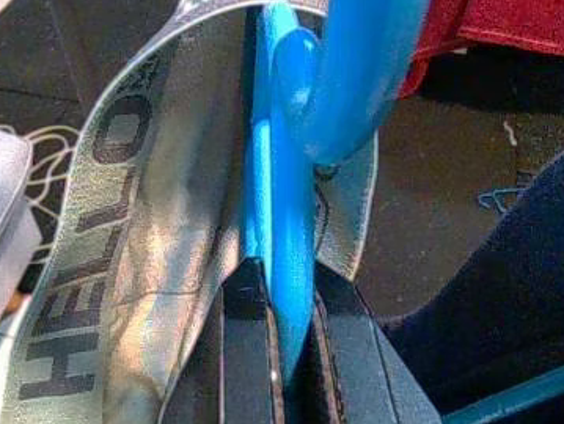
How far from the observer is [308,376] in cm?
8.2

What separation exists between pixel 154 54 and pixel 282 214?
5.9 cm

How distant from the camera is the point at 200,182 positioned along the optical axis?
14.5 centimetres

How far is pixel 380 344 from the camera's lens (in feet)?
0.267

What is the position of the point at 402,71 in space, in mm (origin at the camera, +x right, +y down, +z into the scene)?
(11, -13, 61)

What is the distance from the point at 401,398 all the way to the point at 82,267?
0.271ft

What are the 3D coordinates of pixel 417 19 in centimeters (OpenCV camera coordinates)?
(1.2, -1.7, 5.7)

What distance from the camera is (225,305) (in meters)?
0.082

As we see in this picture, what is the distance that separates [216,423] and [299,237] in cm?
2.7

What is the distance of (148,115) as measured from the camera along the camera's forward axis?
137mm

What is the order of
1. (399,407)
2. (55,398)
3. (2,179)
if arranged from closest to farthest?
(399,407) < (55,398) < (2,179)

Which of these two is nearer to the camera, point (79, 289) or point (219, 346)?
point (219, 346)

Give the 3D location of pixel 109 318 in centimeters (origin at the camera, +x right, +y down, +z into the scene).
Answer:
(-3.8, 2.3, 13.5)

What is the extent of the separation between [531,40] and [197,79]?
1162 millimetres

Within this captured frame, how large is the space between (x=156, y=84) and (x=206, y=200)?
0.029 meters

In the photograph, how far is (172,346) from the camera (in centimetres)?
13.8

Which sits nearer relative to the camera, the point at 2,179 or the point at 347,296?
the point at 347,296

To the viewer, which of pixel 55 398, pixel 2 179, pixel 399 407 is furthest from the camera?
pixel 2 179

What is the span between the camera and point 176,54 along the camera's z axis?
0.133 metres

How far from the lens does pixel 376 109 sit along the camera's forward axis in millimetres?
63

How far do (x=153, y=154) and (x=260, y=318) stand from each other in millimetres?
70

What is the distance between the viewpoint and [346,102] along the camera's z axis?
0.062 metres

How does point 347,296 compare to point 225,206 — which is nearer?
point 347,296
